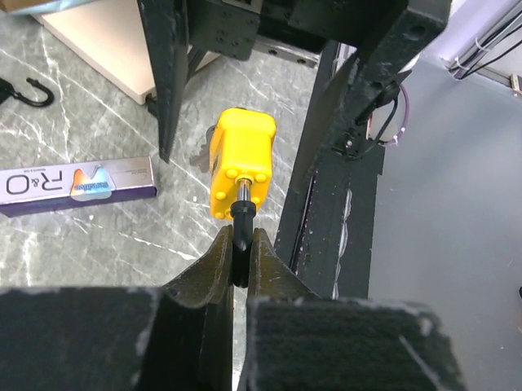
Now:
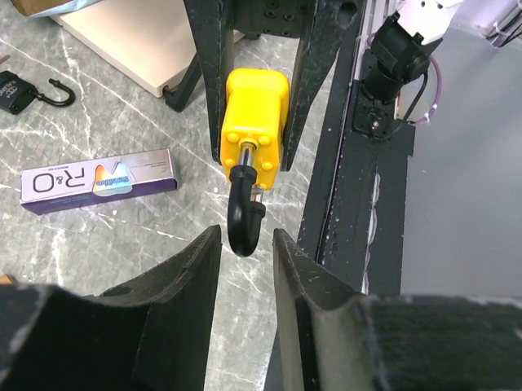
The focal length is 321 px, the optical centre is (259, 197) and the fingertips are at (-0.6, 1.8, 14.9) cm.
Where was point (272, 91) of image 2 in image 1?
[263, 132]
